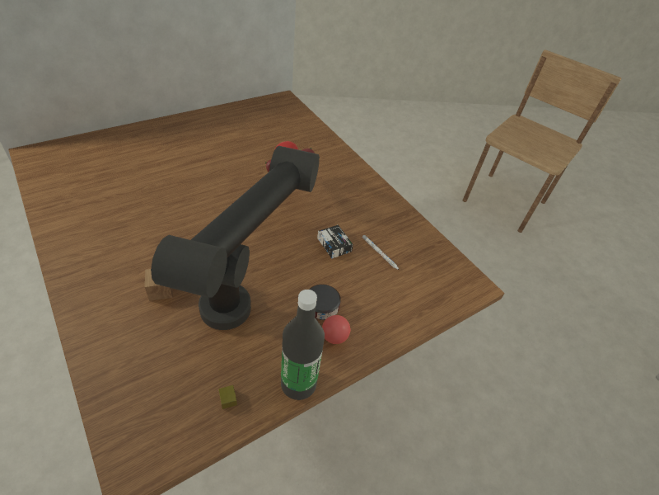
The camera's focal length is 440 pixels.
Q: Estimate how far the pen at 380,252 lies from the ball at 336,329 in the physical scene. (in inches) Format: JSON
A: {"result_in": 12.5}
Q: Find the depth of the block at 227,397. (in inches) Format: JSON
A: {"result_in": 34.4}
Q: what depth is the can at 326,301 at
(in inches) Format: JSON
A: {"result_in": 41.0}
Q: Can you tell how far the ball at 336,329 is from the camera in inches? Format: JSON
A: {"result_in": 37.9}
Q: Assess if pixel 228,288 is at a larger distance from the camera than pixel 44,169. Format: JSON
A: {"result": false}
